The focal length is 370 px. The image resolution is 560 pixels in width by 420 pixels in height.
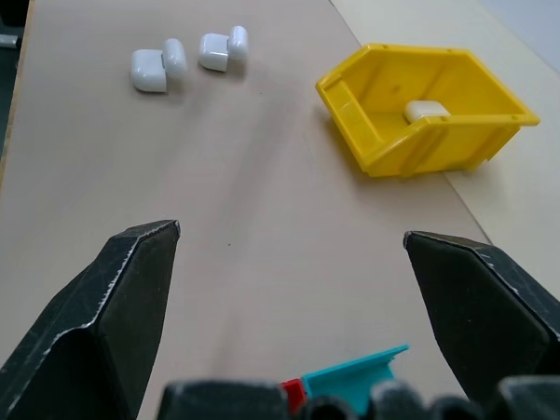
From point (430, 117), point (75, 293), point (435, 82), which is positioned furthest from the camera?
point (435, 82)

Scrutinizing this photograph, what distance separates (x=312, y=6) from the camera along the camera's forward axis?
53.7 cm

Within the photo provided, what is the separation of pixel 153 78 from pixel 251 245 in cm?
18.1

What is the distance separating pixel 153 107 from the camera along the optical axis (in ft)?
1.051

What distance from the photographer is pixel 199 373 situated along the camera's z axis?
19.6 cm

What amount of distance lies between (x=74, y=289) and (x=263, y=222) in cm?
21.3

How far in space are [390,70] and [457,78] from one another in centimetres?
8.8

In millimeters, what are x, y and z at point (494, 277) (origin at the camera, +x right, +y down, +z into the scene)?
(39, 12, 68)

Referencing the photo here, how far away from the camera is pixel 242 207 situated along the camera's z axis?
0.908ft

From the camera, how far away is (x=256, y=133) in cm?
33.4

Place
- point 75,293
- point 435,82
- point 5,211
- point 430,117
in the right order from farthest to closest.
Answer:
point 435,82 > point 430,117 > point 5,211 > point 75,293

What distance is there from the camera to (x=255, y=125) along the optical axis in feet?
1.118

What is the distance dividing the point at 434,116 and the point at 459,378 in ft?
0.838

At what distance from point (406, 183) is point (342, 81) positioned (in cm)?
11.4

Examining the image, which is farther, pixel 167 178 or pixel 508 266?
pixel 167 178

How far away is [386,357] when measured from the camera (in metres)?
0.202

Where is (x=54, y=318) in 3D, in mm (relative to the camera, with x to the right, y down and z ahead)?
(-36, 17, 56)

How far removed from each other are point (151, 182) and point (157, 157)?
27 mm

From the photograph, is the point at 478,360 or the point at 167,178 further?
the point at 167,178

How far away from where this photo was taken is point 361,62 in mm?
348

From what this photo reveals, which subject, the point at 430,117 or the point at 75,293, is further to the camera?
the point at 430,117

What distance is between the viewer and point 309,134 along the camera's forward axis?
1.155 feet

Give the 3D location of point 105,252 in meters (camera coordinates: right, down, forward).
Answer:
(-0.034, 0.008, 0.070)
